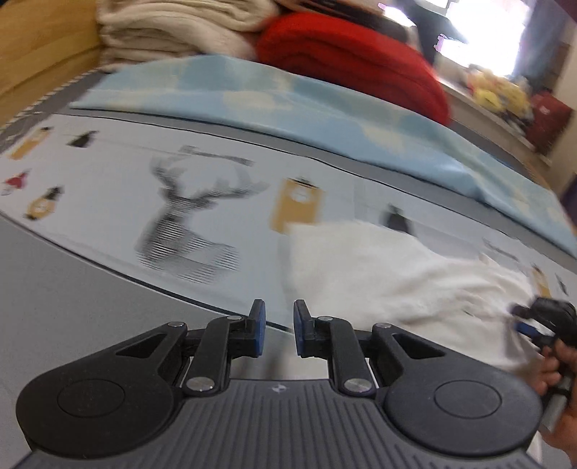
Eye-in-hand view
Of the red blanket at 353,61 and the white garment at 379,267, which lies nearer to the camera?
The white garment

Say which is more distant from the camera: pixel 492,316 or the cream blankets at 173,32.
The cream blankets at 173,32

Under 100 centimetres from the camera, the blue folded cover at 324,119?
Yep

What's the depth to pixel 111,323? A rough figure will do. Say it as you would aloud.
Twenty-three centimetres

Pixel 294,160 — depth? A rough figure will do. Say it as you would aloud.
Forty-seven centimetres

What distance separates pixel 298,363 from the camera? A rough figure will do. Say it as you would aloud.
Twenty-four centimetres

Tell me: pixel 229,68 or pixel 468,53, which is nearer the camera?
Pixel 229,68

